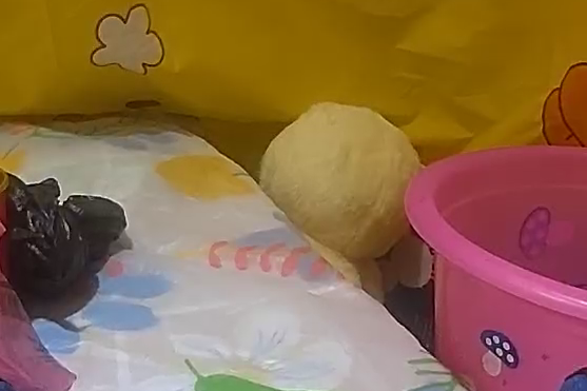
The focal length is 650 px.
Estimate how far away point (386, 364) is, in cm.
31.9
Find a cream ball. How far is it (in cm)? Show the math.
Location: (340, 178)
Opposite edges: (282, 130), (408, 231)
Size in pixels = √((408 - 282)² + (231 - 130)²) = 161 px
Actual size ≈ 14.1 cm
Depth = focal length × actual size / size in pixels = 650 × 14.1 / 161 = 56.9 cm
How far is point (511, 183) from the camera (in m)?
0.411
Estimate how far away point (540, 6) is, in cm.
59.0
